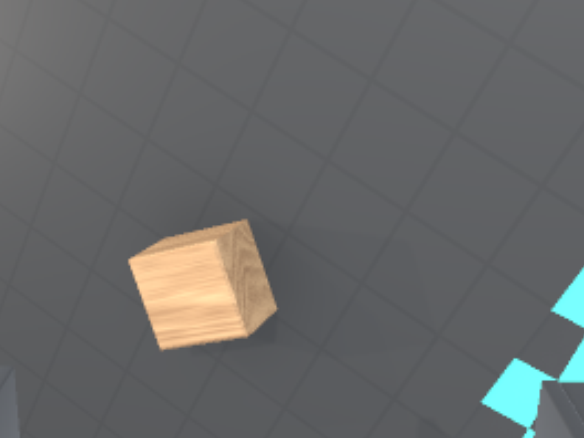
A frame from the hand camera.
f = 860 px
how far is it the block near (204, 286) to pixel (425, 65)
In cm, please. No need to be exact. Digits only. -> 13
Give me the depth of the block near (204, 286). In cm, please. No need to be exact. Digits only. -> 37
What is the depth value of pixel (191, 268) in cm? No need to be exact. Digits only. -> 37
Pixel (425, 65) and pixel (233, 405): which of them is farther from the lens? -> pixel (233, 405)
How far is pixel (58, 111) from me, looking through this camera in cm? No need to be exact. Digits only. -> 41
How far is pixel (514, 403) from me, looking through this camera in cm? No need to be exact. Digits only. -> 36
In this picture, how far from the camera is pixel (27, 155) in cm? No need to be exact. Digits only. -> 43
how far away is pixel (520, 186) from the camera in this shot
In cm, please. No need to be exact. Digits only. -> 34
